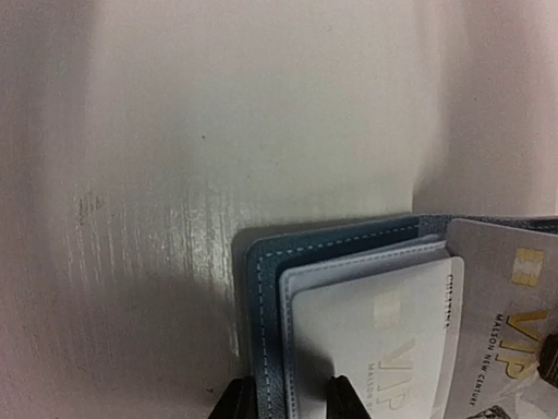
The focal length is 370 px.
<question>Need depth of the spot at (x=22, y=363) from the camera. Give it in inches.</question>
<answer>3</answer>
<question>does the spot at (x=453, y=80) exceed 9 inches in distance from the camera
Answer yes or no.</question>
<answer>no</answer>
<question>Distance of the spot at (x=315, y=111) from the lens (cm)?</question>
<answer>9</answer>
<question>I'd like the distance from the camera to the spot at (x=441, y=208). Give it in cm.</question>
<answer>12</answer>
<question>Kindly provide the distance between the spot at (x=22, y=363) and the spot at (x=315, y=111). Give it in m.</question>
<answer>0.10</answer>
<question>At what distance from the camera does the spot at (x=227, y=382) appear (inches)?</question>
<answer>4</answer>
